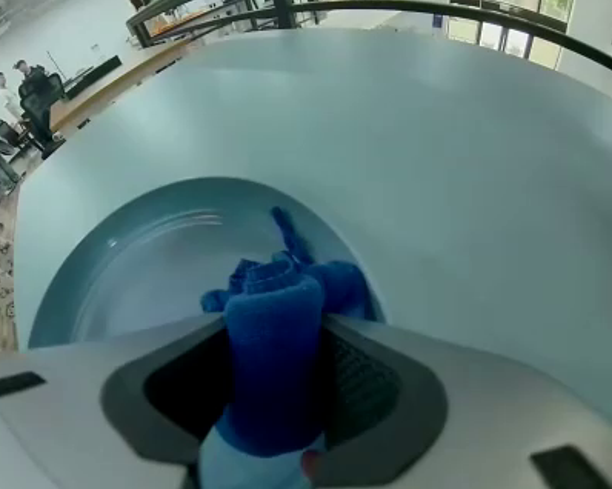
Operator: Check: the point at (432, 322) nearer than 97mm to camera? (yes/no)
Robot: No
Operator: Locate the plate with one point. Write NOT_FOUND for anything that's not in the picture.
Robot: (134, 274)
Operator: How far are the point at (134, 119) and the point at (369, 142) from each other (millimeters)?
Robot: 437mm
